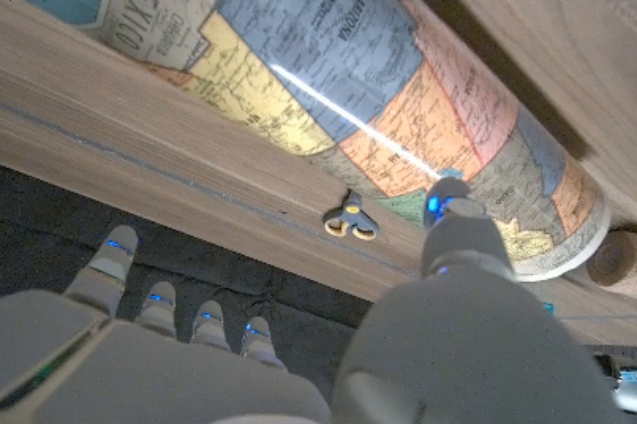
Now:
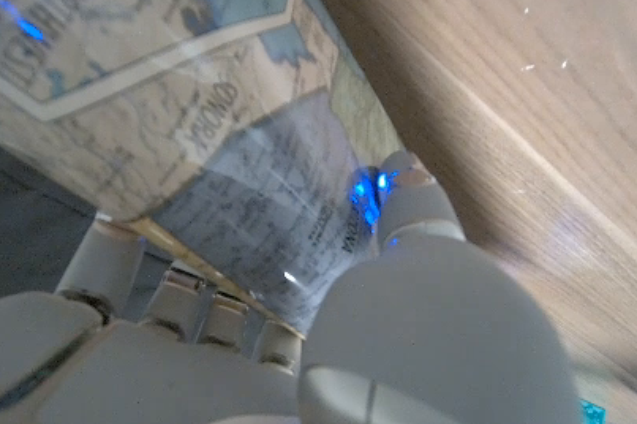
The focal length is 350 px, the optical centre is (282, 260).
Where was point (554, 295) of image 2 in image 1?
hidden
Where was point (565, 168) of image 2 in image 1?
hidden
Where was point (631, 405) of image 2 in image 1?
[572, 294]
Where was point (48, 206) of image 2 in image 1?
[6, 232]
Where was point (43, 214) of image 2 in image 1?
[3, 241]
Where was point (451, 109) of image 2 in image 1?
hidden
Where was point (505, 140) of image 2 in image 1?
hidden
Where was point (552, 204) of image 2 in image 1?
hidden
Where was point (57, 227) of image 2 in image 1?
[20, 251]
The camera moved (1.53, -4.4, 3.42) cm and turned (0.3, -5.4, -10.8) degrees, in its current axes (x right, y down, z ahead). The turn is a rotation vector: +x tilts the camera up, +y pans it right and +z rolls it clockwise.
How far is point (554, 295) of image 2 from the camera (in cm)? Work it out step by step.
In image 1: hidden, so can't triangulate
Depth ≈ 33.1 cm
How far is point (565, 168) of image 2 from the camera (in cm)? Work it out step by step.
In image 1: hidden, so can't triangulate
Depth ≈ 20.5 cm
